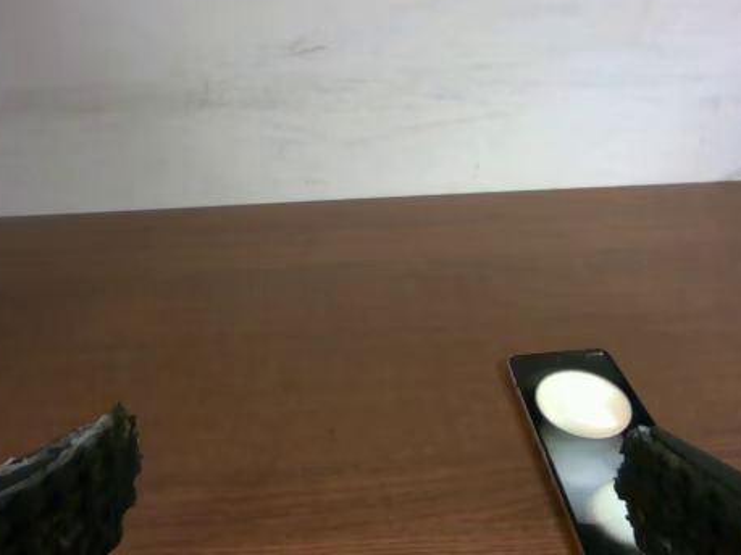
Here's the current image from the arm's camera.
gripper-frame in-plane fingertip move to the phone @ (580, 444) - 11.0 centimeters right, 15.2 centimeters down.
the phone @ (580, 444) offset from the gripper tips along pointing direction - 15.4 centimeters.
